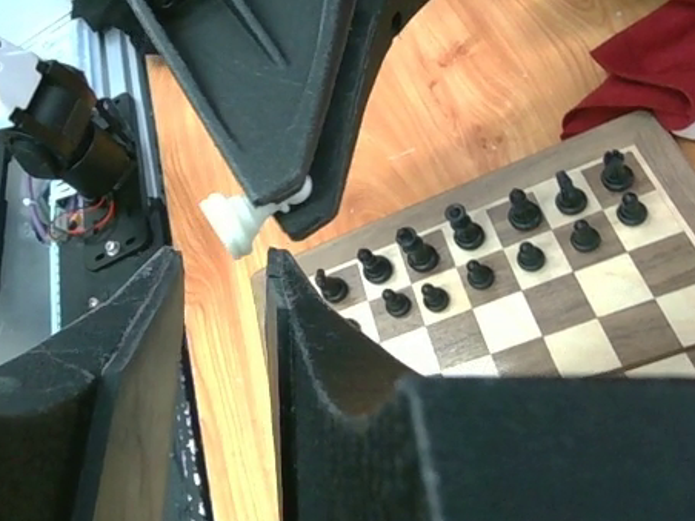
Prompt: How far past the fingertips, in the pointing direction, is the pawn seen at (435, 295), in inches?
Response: I'd say 5.0 inches.

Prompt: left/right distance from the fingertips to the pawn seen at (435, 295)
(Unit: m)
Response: For the pawn seen at (435, 295): 0.120 metres right.

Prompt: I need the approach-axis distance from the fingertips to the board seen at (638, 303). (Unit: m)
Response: Roughly 0.098 metres.

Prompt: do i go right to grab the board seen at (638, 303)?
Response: Yes

